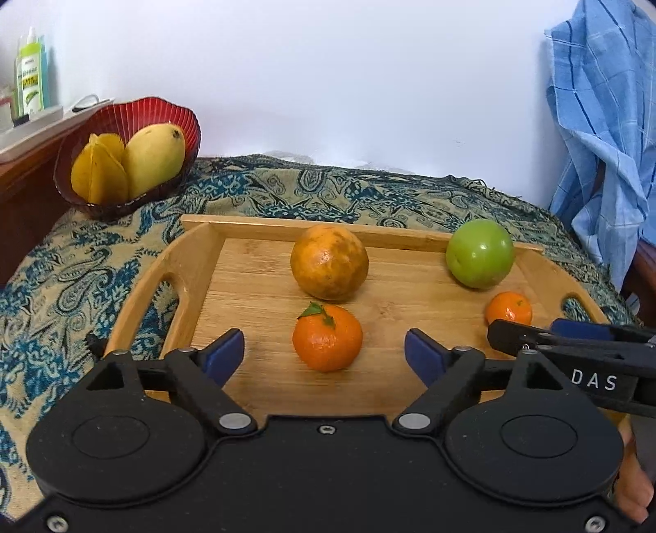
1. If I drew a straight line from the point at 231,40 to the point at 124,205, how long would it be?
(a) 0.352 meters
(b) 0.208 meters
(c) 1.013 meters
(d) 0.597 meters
a
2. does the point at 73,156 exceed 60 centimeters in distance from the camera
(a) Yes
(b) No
b
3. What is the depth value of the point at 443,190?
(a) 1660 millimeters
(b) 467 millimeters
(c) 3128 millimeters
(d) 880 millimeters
b
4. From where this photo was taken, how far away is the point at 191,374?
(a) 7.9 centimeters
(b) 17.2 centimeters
a
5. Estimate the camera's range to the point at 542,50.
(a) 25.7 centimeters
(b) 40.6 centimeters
b
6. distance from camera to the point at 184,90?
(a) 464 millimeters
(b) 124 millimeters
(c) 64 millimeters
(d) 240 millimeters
a
